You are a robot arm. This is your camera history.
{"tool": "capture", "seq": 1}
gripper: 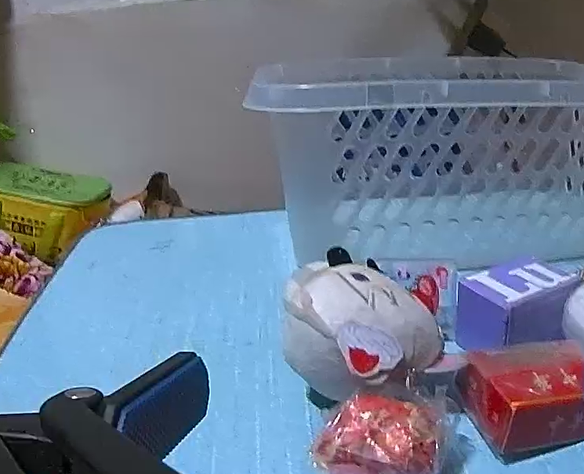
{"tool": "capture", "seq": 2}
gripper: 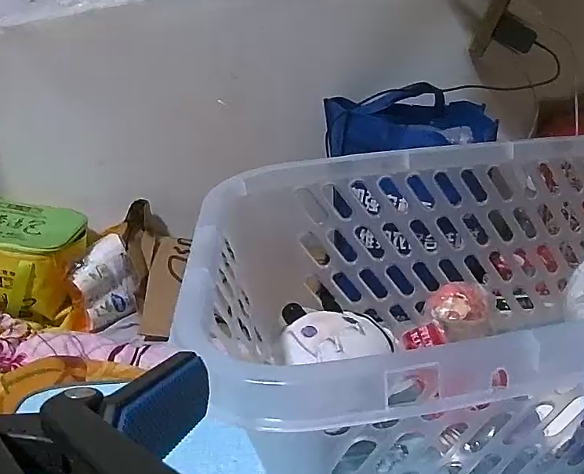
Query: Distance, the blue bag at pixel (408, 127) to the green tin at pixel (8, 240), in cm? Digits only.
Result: 68.1
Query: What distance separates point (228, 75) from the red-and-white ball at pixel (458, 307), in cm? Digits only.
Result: 71.6
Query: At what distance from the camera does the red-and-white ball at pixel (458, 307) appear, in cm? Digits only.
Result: 32.2
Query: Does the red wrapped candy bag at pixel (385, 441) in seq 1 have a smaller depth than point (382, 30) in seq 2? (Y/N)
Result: Y.
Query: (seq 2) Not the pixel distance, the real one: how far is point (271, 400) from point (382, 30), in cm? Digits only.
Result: 84.0
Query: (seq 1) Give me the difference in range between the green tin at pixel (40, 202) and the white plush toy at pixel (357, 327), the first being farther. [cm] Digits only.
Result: 81.1
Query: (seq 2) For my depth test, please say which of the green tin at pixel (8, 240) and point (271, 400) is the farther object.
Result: green tin at pixel (8, 240)
